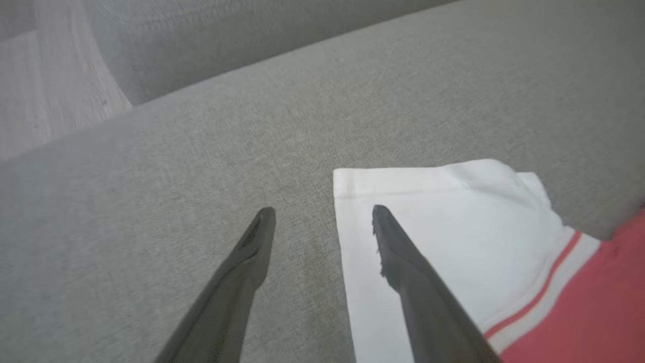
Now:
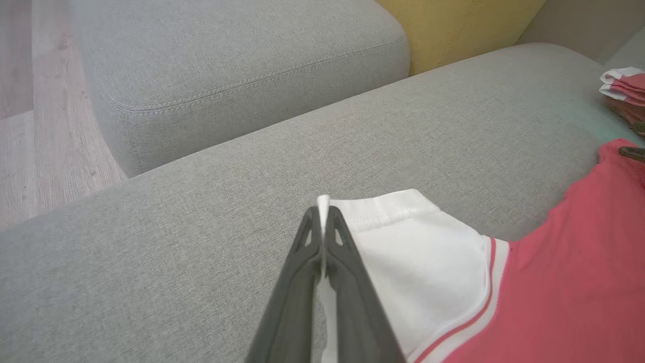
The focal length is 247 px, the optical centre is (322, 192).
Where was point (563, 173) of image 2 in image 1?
out of view
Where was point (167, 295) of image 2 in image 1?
[172, 262]
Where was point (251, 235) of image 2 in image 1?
[275, 193]
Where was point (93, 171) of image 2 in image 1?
[104, 100]
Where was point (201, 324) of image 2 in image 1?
hidden
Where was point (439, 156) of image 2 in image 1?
[528, 104]
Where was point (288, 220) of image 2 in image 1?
[324, 177]
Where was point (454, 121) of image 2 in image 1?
[548, 58]
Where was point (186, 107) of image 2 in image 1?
[195, 19]
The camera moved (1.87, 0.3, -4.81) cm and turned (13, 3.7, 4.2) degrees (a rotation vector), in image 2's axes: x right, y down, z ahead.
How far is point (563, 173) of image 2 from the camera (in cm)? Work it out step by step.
Same point in image 1: out of view, so can't triangulate
Estimated depth ≈ 24.6 cm
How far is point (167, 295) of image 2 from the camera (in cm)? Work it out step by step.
Same point in image 1: (172, 262)
Lens distortion: small
Corrected for the turn = (172, 262) rotated by (-13, -3.7, -4.2) degrees = (140, 347)
Disparity in y = 347 − 295 = 52 px
Pixels from centre = 347 − 192 = 155 px
Depth = (focal length × move down − pixels from centre × move ahead) / disparity = (247 × 0.3 − 155 × (-4.81)) / 52 = (74.1 − (-745.55)) / 52 = 819.65 / 52 = 15.8 cm
